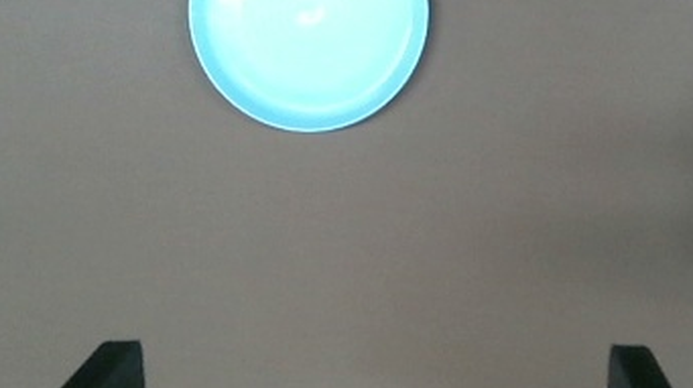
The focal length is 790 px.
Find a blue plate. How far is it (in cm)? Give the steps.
Pixel: (311, 13)
Opposite edges: (187, 11), (429, 11)
Apparent size = 429 - 187 = 242 px
True size ~ 18.8 cm
Depth = focal length * true size / apparent size = 790 * 18.8 / 242 = 61.4 cm
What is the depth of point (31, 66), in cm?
63.3
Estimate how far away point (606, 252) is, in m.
0.633
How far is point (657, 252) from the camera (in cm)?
63.2
